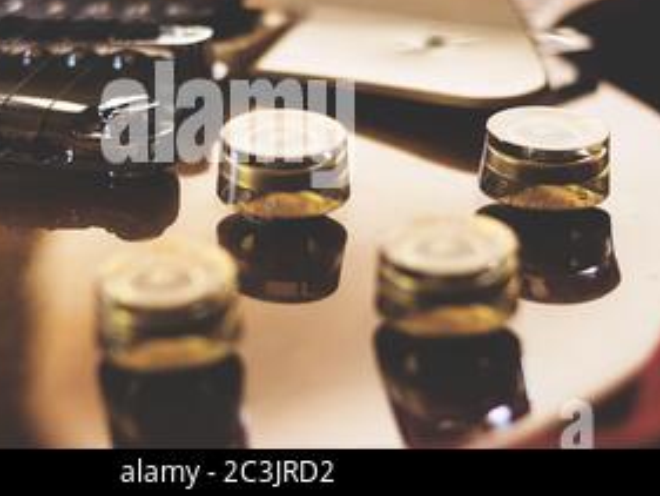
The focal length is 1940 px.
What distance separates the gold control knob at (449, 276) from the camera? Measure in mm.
Estimated at 358 mm.
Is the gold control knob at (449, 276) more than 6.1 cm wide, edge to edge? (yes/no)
no
